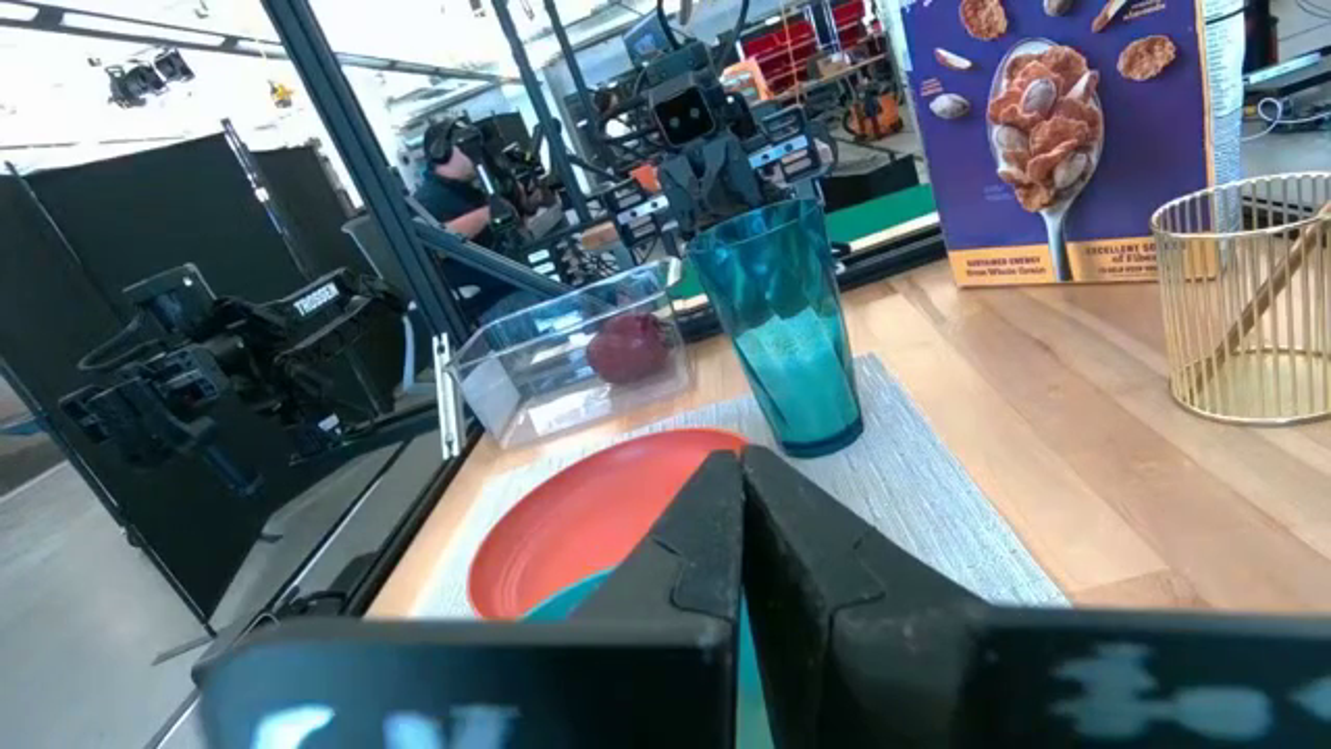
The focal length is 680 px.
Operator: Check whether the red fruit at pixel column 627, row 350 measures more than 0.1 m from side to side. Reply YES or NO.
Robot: NO
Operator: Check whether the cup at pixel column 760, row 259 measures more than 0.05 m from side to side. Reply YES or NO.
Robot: YES
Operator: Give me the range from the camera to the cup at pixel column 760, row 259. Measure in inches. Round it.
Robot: Around 16 in
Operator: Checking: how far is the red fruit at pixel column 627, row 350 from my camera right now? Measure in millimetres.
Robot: Around 645 mm
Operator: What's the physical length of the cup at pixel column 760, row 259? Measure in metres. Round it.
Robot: Around 0.17 m
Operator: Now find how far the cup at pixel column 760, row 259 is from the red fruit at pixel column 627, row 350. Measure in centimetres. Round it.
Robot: Around 27 cm
